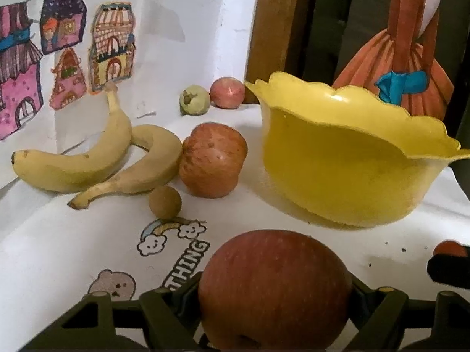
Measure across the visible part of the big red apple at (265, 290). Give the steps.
Physical span ≈ 6.4 cm
Edges: (198, 290), (351, 290)
Apparent span = 351 - 198 = 153 px
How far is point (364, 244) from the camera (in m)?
0.240
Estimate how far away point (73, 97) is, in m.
0.210
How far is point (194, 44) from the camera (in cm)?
41.4
